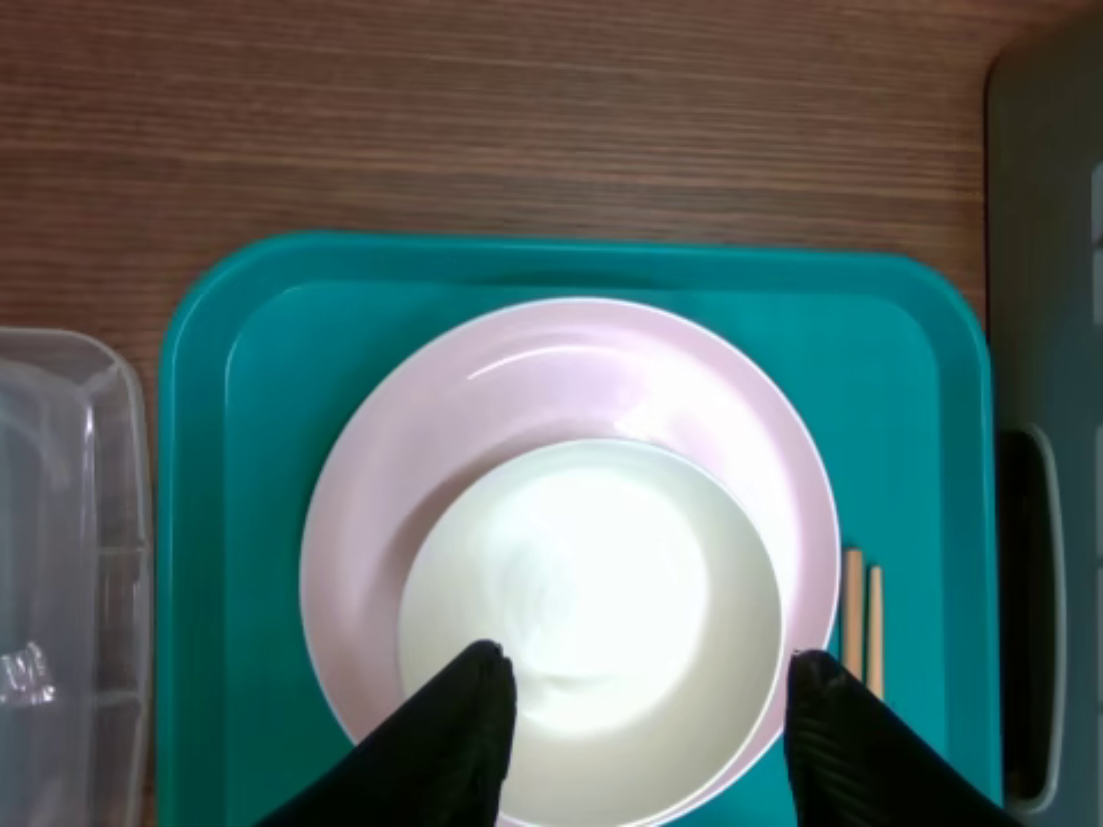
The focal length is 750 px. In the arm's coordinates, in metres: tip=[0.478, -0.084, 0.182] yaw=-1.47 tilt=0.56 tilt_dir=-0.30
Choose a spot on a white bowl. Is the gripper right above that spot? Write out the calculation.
White bowl: pixel (596, 563)
Where the gripper would land: (528, 535)
Gap right in the picture ≈ 0.024 m
Gap up in the picture ≈ -0.010 m
Picture right, in the arm's axes = (cos(yaw), sin(yaw)) = (cos(-1.47), sin(-1.47)) = (0.101, -0.995)
Picture up, in the arm's axes = (-sin(yaw), cos(yaw)) = (0.995, 0.101)
Move = gap right * picture right + gap up * picture up = 0.024 * (0.101, -0.995) + (-0.010) * (0.995, 0.101) = (-0.008, -0.025) m
Target = tip + move = (0.478, -0.084) + (-0.008, -0.025) = (0.470, -0.109) m
Length of the move = sqrt((-0.008)^2 + (-0.025)^2) = 0.026 m
Lined up (within 0.02 m)? 0.026 >= 0.02, so no
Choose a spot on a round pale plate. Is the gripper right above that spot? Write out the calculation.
Round pale plate: pixel (566, 368)
Where the gripper would land: (528, 535)
Gap right in the picture ≈ 0.011 m
Gap up in the picture ≈ 0.059 m
Picture right, in the arm's axes = (cos(yaw), sin(yaw)) = (cos(-1.47), sin(-1.47)) = (0.101, -0.995)
Picture up, in the arm's axes = (-sin(yaw), cos(yaw)) = (0.995, 0.101)
Move = gap right * picture right + gap up * picture up = 0.011 * (0.101, -0.995) + 0.059 * (0.995, 0.101) = (0.060, -0.005) m
Target = tip + move = (0.478, -0.084) + (0.060, -0.005) = (0.538, -0.089) m
Length of the move = sqrt(0.060^2 + (-0.005)^2) = 0.060 m
Lined up (within 0.02 m)? 0.060 >= 0.02, so no
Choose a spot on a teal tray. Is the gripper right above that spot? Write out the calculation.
Teal tray: pixel (320, 306)
Where the gripper would land: (528, 535)
Gap right in the picture ≈ -0.073 m
Gap up in the picture ≈ 0.079 m
Picture right, in the arm's axes = (cos(yaw), sin(yaw)) = (cos(-1.47), sin(-1.47)) = (0.101, -0.995)
Picture up, in the arm's axes = (-sin(yaw), cos(yaw)) = (0.995, 0.101)
Move = gap right * picture right + gap up * picture up = -0.073 * (0.101, -0.995) + 0.079 * (0.995, 0.101) = (0.071, 0.081) m
Target = tip + move = (0.478, -0.084) + (0.071, 0.081) = (0.549, -0.003) m
Length of the move = sqrt(0.071^2 + 0.081^2) = 0.108 m
Lined up (within 0.02 m)? 0.108 >= 0.02, so no
